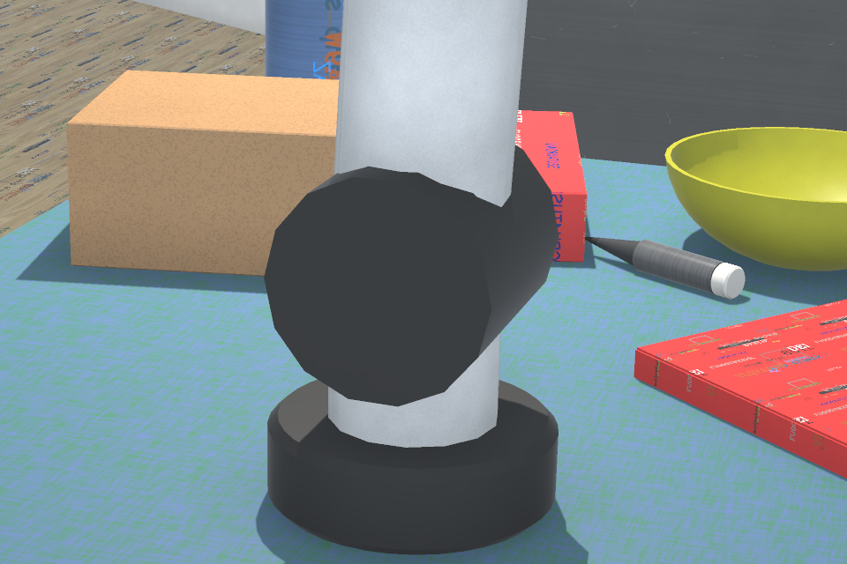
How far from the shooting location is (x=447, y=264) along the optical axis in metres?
0.723

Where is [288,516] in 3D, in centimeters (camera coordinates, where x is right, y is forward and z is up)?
(-5.1, 77.7, -9.0)

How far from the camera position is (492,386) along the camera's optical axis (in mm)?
781

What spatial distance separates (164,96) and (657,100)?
498 millimetres

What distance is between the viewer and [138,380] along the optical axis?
3.027ft

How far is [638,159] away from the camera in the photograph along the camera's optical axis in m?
1.516

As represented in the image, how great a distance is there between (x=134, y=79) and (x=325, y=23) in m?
0.140

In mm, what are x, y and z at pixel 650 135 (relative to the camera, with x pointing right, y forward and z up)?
(168, 1508, 109)

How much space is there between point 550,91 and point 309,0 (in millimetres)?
333

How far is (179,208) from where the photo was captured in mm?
1062

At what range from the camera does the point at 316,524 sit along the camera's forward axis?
765mm

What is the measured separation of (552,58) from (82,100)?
2923mm

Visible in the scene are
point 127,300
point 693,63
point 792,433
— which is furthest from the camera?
point 693,63

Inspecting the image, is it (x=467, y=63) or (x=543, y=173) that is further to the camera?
(x=543, y=173)

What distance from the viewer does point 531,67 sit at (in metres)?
1.519

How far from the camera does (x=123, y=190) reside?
106.2 centimetres

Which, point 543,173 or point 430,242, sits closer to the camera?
point 430,242
